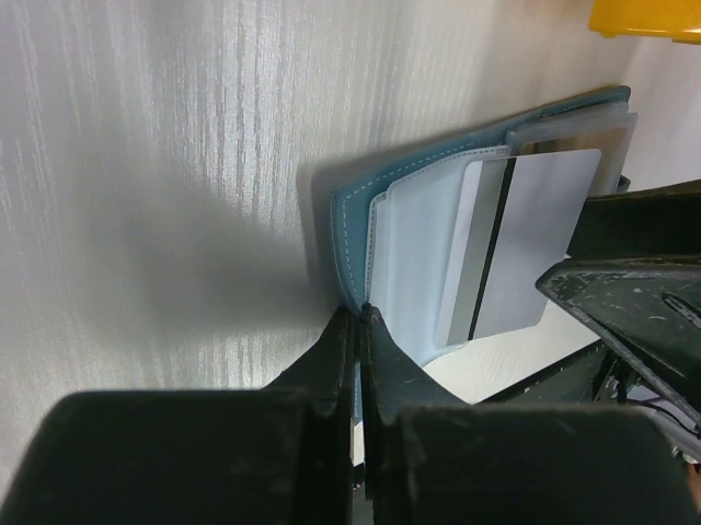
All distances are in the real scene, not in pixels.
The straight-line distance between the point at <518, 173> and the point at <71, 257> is 5.3 in.
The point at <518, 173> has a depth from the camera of 5.9 in.
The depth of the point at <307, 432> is 1.6 in.
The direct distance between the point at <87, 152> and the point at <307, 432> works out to 3.0 in.
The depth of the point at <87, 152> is 3.3 in.
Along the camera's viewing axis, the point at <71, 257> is 3.6 in out.
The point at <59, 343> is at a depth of 3.8 in.
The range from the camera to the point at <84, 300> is 3.8 in.
